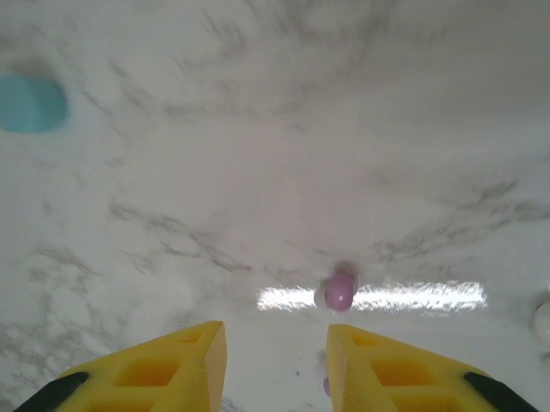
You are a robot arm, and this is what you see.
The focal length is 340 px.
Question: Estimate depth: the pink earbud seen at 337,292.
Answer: It's about 18.5 centimeters away.

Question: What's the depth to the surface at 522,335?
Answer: 16.3 centimeters or so.

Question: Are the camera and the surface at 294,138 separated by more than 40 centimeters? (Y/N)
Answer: N

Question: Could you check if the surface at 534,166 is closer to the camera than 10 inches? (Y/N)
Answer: Y

